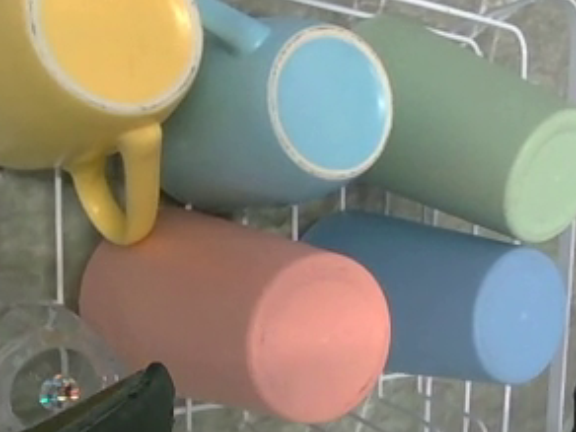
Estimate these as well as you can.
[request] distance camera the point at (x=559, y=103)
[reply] About 315 mm
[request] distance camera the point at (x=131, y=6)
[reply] About 257 mm
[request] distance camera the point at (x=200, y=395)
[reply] About 291 mm
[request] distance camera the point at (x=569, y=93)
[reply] About 571 mm
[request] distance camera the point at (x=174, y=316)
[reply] About 291 mm
